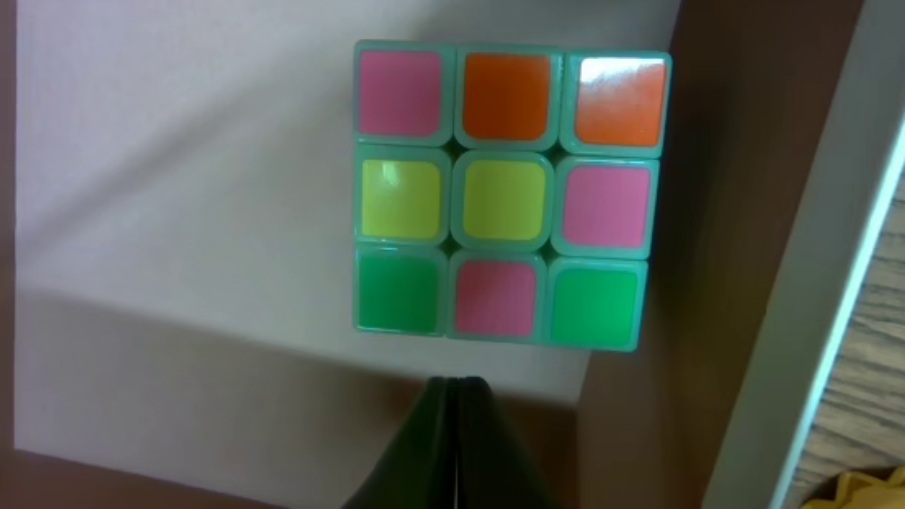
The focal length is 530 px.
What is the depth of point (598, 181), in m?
0.093
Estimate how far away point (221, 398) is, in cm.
17.3
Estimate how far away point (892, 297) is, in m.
0.152
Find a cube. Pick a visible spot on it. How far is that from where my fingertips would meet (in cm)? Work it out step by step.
Where the fingertips would meet: at (446, 407), depth: about 9.5 cm
Cube: at (603, 185), depth: about 9.3 cm
Ahead = object depth - fingertip depth = 9.3 - 9.5 = -0.2 cm
Right of the fingertips: about 2.7 cm
Down from the fingertips: about -4.0 cm
Distance = sqrt(ahead^2 + right^2 + down^2) = sqrt((-0.2)^2 + 2.7^2 + (-4.0)^2) = 4.8 cm
